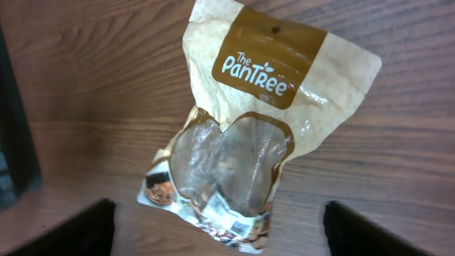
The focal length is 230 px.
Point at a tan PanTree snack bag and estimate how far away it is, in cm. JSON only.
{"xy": [281, 75], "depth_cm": 16.3}
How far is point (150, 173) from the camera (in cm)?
24.5
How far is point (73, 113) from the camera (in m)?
0.33
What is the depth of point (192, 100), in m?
0.25
